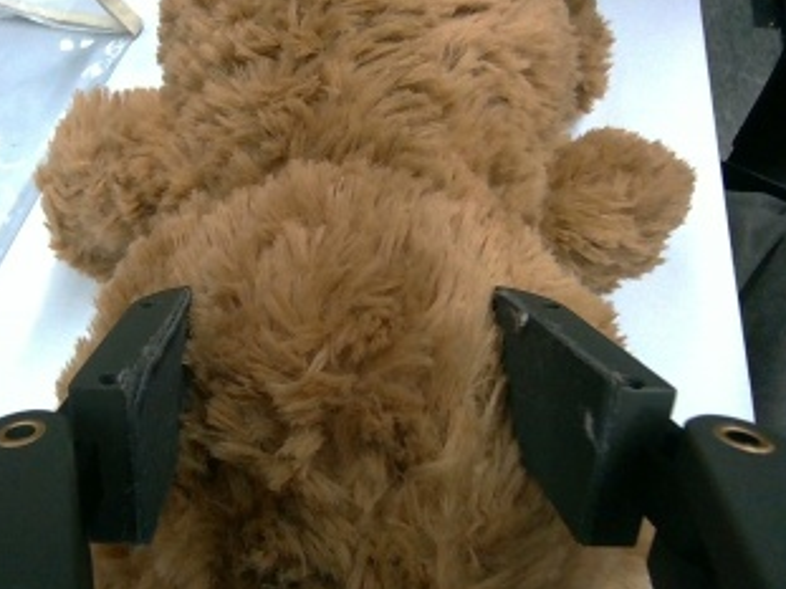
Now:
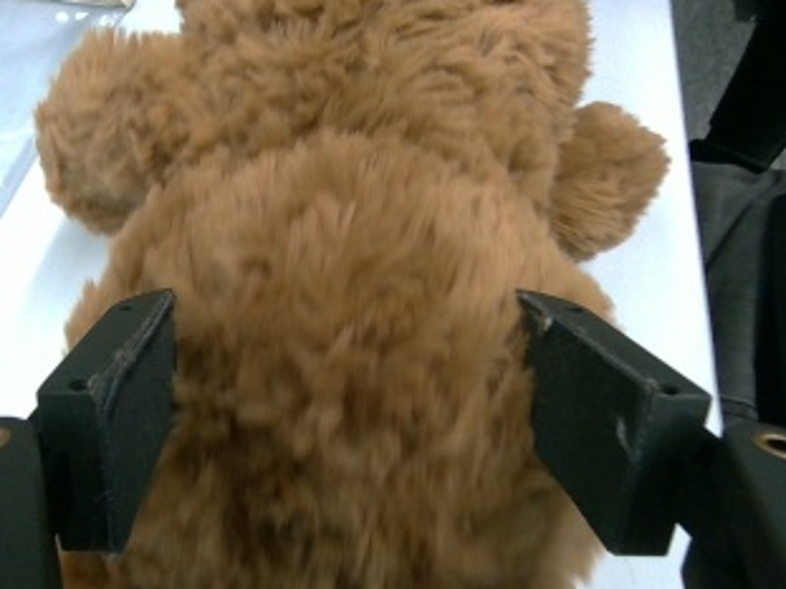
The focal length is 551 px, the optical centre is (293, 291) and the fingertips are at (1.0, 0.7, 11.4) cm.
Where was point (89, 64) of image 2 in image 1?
[78, 125]
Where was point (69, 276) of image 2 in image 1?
[65, 327]
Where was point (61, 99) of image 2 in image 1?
[55, 161]
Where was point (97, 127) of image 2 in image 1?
[87, 184]
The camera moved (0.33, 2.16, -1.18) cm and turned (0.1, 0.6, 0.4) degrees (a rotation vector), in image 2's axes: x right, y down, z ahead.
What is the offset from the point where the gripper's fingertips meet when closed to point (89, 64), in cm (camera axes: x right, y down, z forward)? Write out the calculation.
Same point in image 1: (78, 125)
Lens distortion: small
Without the rotation = (78, 125) rotated by (-0.1, -0.6, -0.4) degrees = (70, 127)
Shift in y = 127 - 64 = 63 px
Pixels from centre = 127 - 291 = -164 px
Depth = (focal length * move down - pixels from centre * move ahead) / shift = (551 * 2.16 - (-164) * (-1.18)) / 63 = (1190.16 - 193.52) / 63 = 996.64 / 63 = 15.8 cm
Right of the camera = (x - centre x) * depth / focal length = (89 - 293) * 15.8 / 551 = -5.8 cm
Down from the camera = (y - centre y) * depth / focal length = (64 - 291) * 15.8 / 551 = -6.5 cm
Offset = (right, down, depth) - fingertips = (-5.8, -6.5, 15.8) - (1.0, 0.7, 11.4) = (-6.8, -7.2, 4.4) cm
Between the fingers? no
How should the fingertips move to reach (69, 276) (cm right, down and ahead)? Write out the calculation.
Same point in image 1: (65, 327)
Lens distortion: small
Without the rotation = (65, 327) rotated by (-0.1, -0.6, -0.4) degrees = (58, 330)
Shift in y = 330 - 276 = 54 px
Pixels from centre = 330 - 291 = 39 px
Depth = (focal length * move down - pixels from centre * move ahead) / shift = (551 * 2.16 - 39 * (-1.18)) / 54 = (1190.16 - (-46.02)) / 54 = 1236.18 / 54 = 22.9 cm
Right of the camera = (x - centre x) * depth / focal length = (69 - 293) * 22.9 / 551 = -9.3 cm
Down from the camera = (y - centre y) * depth / focal length = (276 - 291) * 22.9 / 551 = -0.6 cm
Offset = (right, down, depth) - fingertips = (-9.3, -0.6, 22.9) - (1.0, 0.7, 11.4) = (-10.3, -1.3, 11.5) cm
Between the fingers? no
